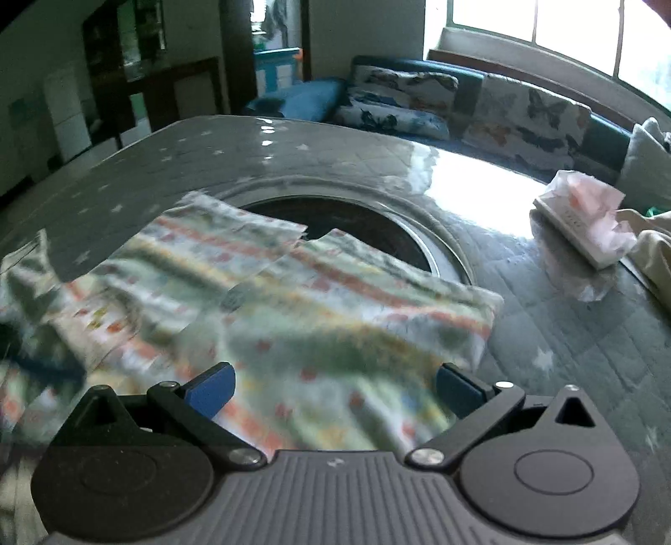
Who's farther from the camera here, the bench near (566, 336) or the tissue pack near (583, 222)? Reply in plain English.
The tissue pack sits farther back.

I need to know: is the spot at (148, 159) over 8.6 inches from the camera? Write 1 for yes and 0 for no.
1

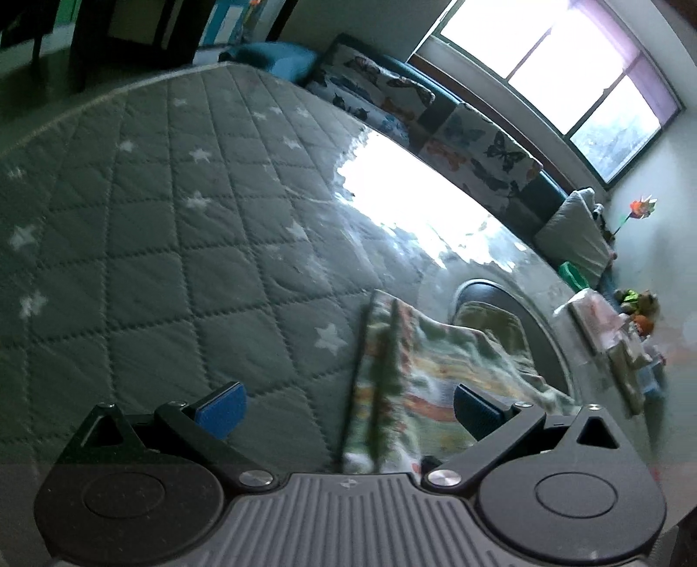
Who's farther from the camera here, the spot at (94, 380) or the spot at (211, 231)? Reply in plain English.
The spot at (211, 231) sits farther back.

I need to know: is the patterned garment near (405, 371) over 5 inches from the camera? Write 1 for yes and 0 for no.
1

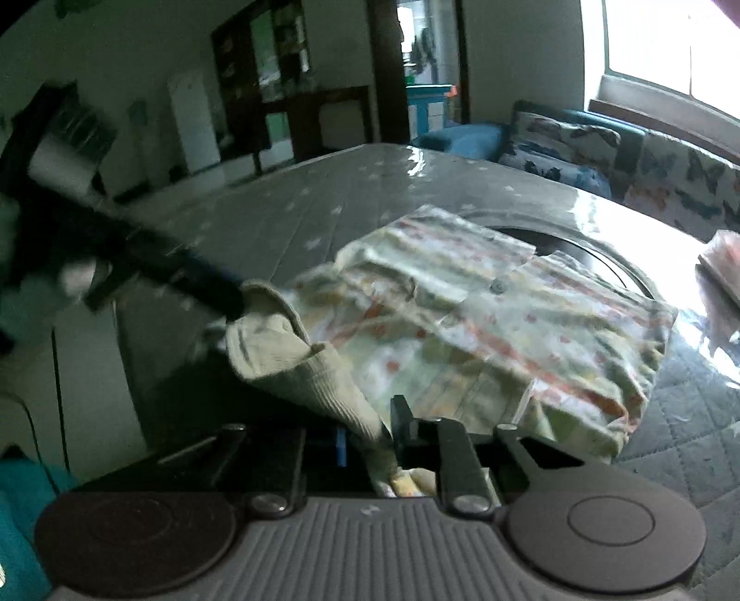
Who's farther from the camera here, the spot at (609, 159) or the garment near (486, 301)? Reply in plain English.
The spot at (609, 159) sits farther back.

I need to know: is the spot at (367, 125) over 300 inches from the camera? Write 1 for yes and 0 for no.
0

